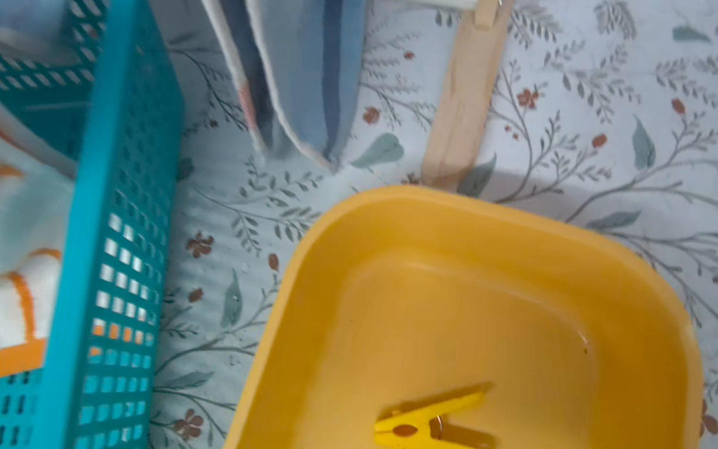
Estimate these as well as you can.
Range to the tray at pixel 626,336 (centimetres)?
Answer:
19.6 centimetres
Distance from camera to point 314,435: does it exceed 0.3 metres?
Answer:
No
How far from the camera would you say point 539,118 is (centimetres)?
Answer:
26.6 centimetres
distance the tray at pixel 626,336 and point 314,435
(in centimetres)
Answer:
15.8 centimetres
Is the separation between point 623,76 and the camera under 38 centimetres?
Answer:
Yes
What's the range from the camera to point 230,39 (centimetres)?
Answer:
16.6 centimetres
